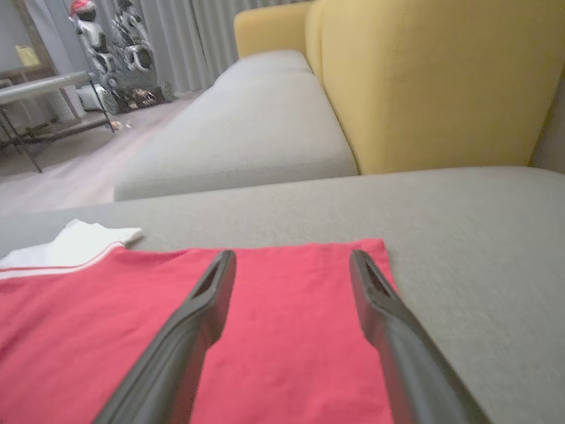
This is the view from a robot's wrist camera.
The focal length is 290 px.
In this image, which is closer: the garment at (289, 330) or the point at (84, 17)?
The garment at (289, 330)
Quick one: depth of the yellow backrest at (442, 83)?
47.1 cm
depth from camera for the point at (139, 328)
23.8 cm
